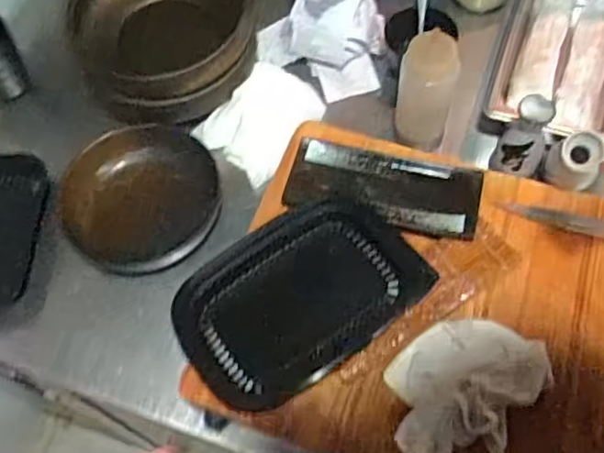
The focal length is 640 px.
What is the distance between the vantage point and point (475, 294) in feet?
2.260

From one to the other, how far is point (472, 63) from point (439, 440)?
0.550 meters

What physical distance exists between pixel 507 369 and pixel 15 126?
29.96 inches

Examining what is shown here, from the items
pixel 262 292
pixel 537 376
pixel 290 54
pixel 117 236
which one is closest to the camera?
pixel 537 376

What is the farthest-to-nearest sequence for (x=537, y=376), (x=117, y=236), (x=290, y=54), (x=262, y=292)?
(x=290, y=54)
(x=117, y=236)
(x=262, y=292)
(x=537, y=376)

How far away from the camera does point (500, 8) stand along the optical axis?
0.928m

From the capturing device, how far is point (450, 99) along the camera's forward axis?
2.459 feet

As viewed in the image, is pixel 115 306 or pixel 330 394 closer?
pixel 330 394

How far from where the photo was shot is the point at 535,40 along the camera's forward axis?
89.0 centimetres

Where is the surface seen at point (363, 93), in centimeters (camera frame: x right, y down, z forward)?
(8.5, -18.5, 89.4)

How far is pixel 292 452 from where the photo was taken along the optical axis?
657 millimetres

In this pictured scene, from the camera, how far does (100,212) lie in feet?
2.620

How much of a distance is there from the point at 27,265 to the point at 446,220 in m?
0.527

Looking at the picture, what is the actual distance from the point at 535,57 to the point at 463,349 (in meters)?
0.452

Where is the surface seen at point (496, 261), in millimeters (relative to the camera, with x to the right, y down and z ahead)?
(214, 39, 705)

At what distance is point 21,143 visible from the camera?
97.3 cm

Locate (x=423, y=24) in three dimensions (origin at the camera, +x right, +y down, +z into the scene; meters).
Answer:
(0.169, -0.282, 0.890)

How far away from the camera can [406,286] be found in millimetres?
686

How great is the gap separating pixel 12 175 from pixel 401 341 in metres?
0.550

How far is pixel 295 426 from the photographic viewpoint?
650mm

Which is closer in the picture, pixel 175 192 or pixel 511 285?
pixel 511 285

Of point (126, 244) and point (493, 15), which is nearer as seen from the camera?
point (126, 244)

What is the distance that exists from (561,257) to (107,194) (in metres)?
0.546
